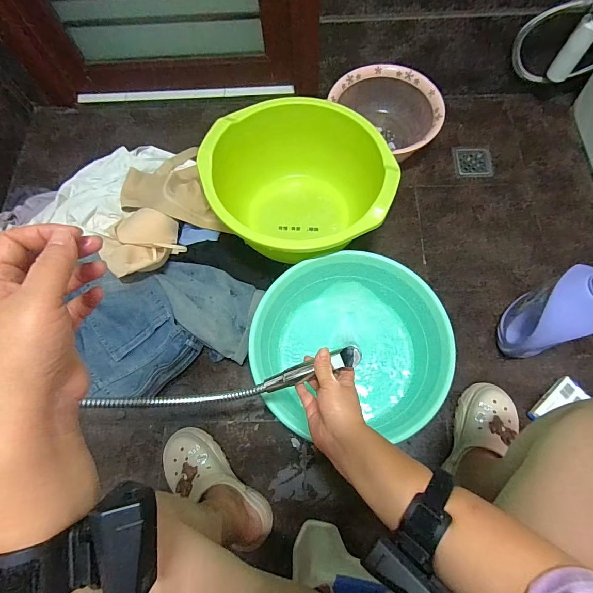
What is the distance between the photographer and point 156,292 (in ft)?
2.541

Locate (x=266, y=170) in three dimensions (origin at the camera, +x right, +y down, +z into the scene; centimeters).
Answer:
(-7.4, -31.5, 88.1)

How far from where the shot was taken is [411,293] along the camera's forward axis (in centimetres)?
71.5

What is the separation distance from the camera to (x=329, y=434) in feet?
1.305

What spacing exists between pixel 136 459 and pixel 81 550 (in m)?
0.601

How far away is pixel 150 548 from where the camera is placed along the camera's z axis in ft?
0.719

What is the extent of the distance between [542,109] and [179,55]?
1105 mm

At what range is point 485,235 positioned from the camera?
0.888 meters

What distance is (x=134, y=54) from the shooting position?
3.528 ft

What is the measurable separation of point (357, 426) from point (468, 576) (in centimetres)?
15.6

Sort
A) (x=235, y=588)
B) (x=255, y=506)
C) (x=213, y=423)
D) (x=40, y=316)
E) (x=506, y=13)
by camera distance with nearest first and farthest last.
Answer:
(x=40, y=316), (x=235, y=588), (x=255, y=506), (x=213, y=423), (x=506, y=13)

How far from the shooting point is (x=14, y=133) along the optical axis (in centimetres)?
101.3

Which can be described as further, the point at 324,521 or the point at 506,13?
the point at 506,13

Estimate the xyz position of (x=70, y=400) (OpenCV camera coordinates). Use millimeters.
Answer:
(-148, 69, 228)

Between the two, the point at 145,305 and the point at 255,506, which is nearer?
the point at 255,506

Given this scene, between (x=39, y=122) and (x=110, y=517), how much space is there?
4.192 ft

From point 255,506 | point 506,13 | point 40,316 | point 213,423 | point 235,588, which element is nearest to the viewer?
point 40,316

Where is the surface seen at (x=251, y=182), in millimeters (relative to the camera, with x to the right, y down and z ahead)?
(-113, -285, 883)

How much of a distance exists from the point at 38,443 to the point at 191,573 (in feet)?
0.645

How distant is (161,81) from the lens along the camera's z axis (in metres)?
1.150

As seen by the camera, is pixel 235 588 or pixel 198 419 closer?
pixel 235 588

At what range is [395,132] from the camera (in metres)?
1.002

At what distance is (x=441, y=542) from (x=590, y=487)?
138 mm
